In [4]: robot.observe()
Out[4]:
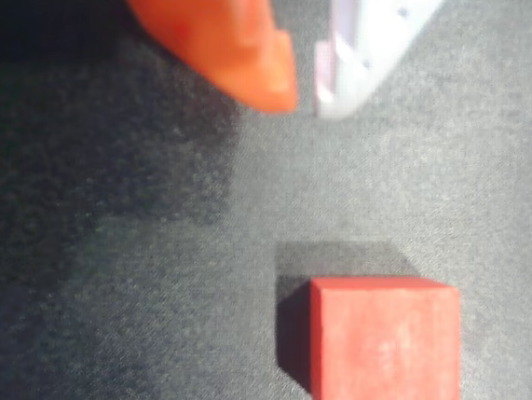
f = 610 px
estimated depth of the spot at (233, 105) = 4 inches.
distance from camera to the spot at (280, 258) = 4 inches.
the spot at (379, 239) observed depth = 4 inches.
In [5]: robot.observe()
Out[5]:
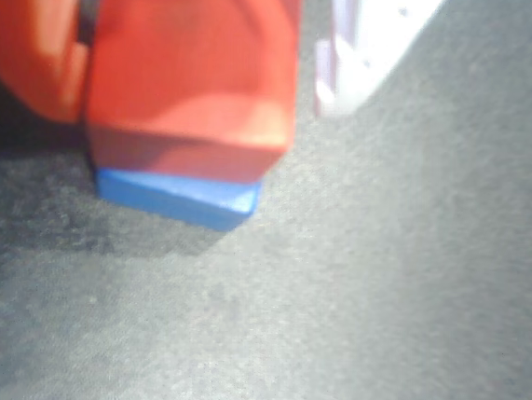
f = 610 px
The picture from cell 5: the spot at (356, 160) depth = 4 inches.
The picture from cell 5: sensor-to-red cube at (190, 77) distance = 3 inches.
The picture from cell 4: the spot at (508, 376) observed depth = 4 inches.
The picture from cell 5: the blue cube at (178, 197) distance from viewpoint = 4 inches.
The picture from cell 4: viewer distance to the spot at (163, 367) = 4 inches.
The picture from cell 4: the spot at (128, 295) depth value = 4 inches.
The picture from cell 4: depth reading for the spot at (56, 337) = 4 inches.
